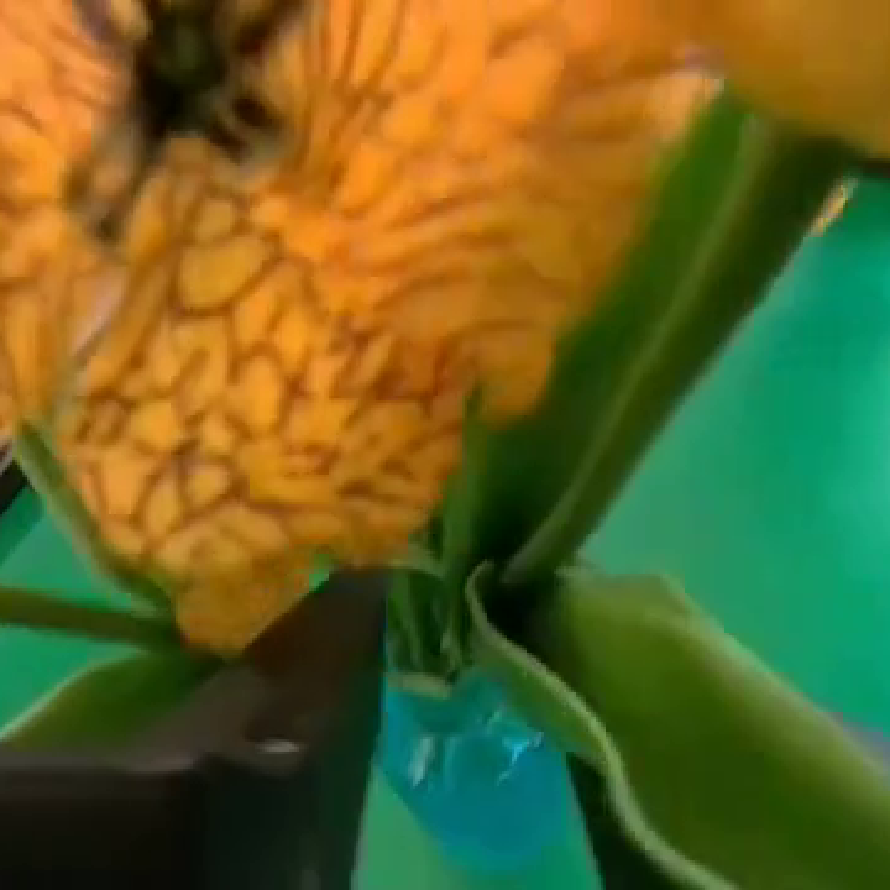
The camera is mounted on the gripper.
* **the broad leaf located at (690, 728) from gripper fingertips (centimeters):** 5
